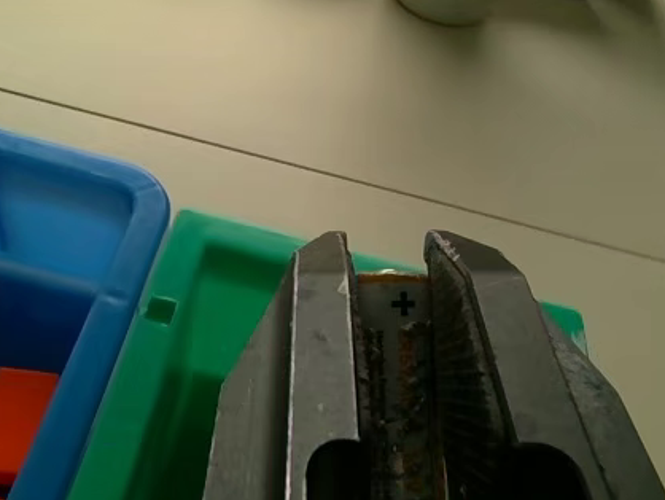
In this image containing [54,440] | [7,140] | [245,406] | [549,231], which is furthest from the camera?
[549,231]

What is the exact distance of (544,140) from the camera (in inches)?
14.69

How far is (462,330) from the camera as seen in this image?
74 millimetres

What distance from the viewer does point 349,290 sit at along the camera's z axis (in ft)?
0.248

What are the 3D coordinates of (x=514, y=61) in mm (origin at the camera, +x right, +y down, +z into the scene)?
(119, -124, 414)

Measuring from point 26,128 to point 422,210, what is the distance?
18.8 centimetres

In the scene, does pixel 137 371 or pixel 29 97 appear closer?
pixel 137 371

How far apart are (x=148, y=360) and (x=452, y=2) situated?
0.330m

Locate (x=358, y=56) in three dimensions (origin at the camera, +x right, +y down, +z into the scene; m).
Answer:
(0.016, -0.115, 0.371)

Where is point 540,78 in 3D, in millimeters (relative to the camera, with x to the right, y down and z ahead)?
(134, -111, 409)

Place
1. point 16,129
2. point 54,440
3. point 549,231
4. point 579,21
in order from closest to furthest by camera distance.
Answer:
point 54,440, point 16,129, point 549,231, point 579,21

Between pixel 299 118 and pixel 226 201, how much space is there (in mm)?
72

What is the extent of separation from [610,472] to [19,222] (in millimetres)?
194

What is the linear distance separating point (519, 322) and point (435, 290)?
1.9 cm

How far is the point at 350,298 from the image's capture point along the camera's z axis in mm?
74

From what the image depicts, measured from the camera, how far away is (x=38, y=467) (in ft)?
0.449

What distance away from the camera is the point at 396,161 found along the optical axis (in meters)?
0.328

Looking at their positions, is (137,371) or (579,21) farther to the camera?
(579,21)

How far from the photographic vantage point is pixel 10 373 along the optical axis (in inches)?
7.25

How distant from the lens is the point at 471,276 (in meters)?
0.078

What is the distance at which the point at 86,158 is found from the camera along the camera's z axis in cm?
18.2

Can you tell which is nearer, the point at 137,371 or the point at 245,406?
the point at 245,406

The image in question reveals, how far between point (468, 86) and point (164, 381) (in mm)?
286
